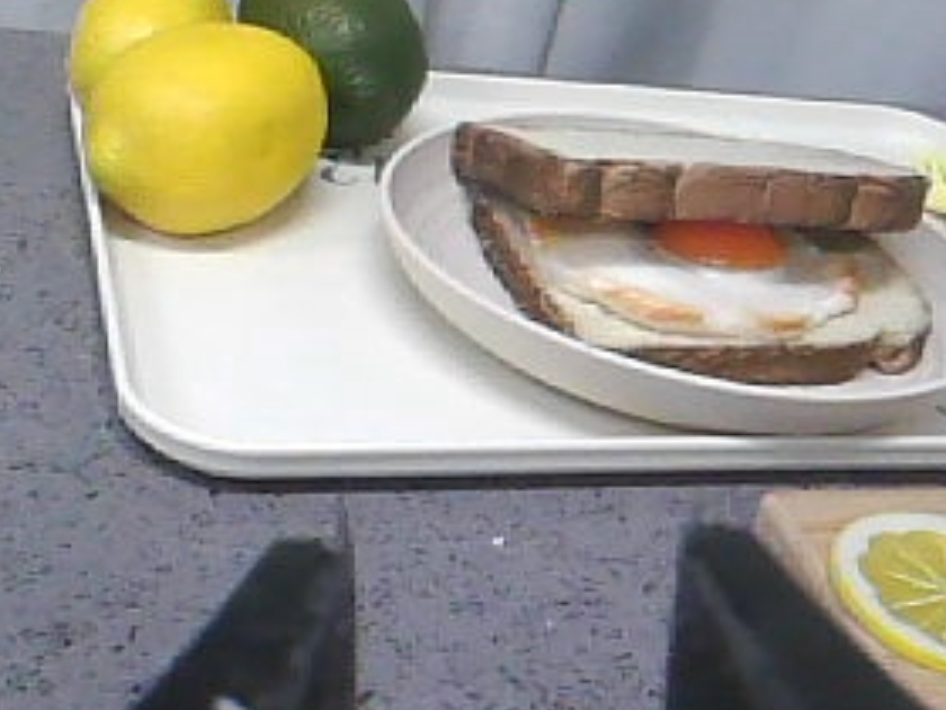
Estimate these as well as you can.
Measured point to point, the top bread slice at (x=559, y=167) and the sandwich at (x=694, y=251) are 2 inches apart.
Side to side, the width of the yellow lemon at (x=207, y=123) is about 3 inches.
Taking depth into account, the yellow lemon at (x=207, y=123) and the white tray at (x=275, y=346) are 3 inches apart.
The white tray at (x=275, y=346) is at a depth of 19 inches.
